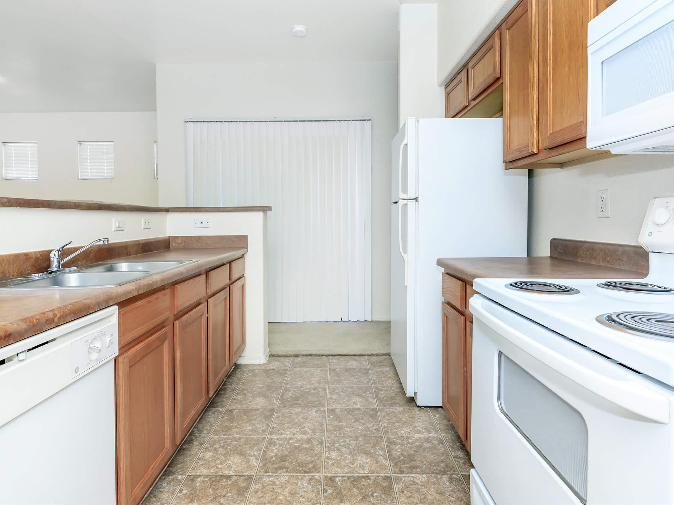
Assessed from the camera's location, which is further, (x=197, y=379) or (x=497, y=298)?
(x=197, y=379)

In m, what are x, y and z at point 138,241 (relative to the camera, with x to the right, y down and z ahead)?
(-1.25, -0.07, 2.46)

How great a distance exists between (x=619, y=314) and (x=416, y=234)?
1.43 meters

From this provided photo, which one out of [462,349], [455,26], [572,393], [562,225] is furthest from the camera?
[455,26]

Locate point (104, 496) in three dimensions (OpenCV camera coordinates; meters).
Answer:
(-0.66, 0.70, 1.11)

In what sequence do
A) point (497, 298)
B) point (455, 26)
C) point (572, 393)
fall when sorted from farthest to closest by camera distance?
1. point (455, 26)
2. point (497, 298)
3. point (572, 393)

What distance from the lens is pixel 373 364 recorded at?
303 centimetres

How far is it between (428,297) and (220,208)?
1.69m

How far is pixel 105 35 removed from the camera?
139 inches

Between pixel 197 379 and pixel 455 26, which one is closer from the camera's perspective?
pixel 197 379

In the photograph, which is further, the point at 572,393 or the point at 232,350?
the point at 232,350

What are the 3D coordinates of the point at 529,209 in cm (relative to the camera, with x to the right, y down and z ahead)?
(115, -26, 244)

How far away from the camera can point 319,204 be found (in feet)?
14.1

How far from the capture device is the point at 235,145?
427 cm

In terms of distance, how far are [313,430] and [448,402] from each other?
69cm

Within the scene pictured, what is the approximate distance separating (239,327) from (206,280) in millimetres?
868

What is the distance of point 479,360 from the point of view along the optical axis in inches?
53.7

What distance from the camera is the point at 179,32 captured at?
350cm

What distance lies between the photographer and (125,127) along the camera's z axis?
572 centimetres

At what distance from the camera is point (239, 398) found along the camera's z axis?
242 centimetres

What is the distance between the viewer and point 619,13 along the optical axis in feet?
3.40

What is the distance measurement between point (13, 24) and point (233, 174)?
2.19 m

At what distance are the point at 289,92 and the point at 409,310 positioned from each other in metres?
2.97
